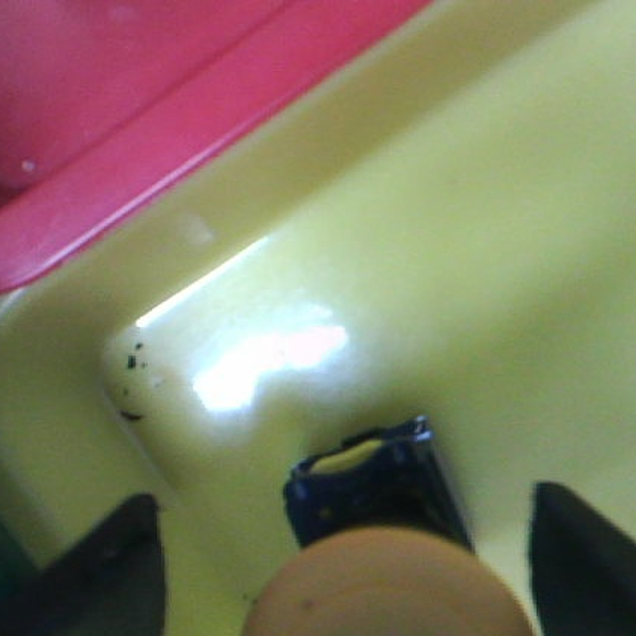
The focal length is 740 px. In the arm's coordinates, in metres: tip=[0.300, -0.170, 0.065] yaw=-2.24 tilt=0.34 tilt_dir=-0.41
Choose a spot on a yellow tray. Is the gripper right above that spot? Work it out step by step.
Yellow tray: pixel (534, 229)
Spot straight below the gripper: (358, 547)
Gap right in the picture ≈ 0.036 m
Gap up in the picture ≈ 0.055 m
Picture right, in the arm's axes = (cos(yaw), sin(yaw)) = (cos(-2.24), sin(-2.24)) = (-0.620, -0.784)
Picture up, in the arm's axes = (-sin(yaw), cos(yaw)) = (0.784, -0.620)
Move = gap right × picture right + gap up × picture up = 0.036 × (-0.620, -0.784) + 0.055 × (0.784, -0.620) = (0.021, -0.062) m
Target = tip + move = (0.300, -0.170) + (0.021, -0.062) = (0.321, -0.232) m
Distance to move = √(0.021² + (-0.062)²) = 0.065 m
Lined up (within 0.02 m)? 0.065 ≥ 0.02, so no
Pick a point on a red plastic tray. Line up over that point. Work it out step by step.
Red plastic tray: pixel (29, 121)
Spot straight below the gripper: (358, 547)
Gap right in the picture ≈ -0.075 m
Gap up in the picture ≈ 0.082 m
Picture right, in the arm's axes = (cos(yaw), sin(yaw)) = (cos(-2.24), sin(-2.24)) = (-0.620, -0.784)
Picture up, in the arm's axes = (-sin(yaw), cos(yaw)) = (0.784, -0.620)
Move = gap right × picture right + gap up × picture up = -0.075 × (-0.620, -0.784) + 0.082 × (0.784, -0.620) = (0.111, 0.008) m
Target = tip + move = (0.300, -0.170) + (0.111, 0.008) = (0.411, -0.162) m
Distance to move = √(0.111² + 0.008²) = 0.111 m
Lined up before the move (within 0.02 m)? 0.111 ≥ 0.02, so no
